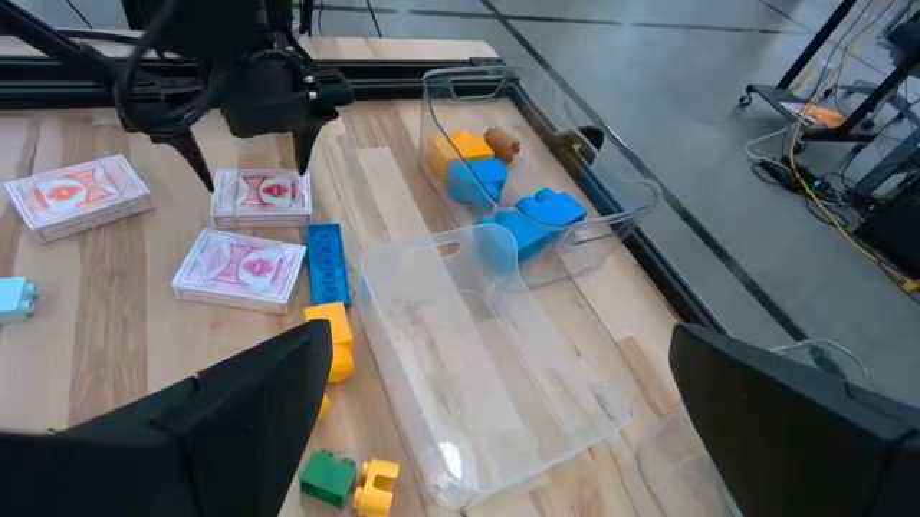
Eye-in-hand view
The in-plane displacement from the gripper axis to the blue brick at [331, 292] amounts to 12 cm to the left and 12 cm down.
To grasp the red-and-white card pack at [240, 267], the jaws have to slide left.
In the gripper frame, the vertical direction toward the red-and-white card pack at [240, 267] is down.
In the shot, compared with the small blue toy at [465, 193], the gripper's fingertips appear lower.
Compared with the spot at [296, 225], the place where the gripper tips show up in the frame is lower.
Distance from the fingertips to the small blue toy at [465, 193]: 41 cm.
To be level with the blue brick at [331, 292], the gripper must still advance 28 cm.
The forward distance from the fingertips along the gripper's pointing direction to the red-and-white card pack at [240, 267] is 28 cm.
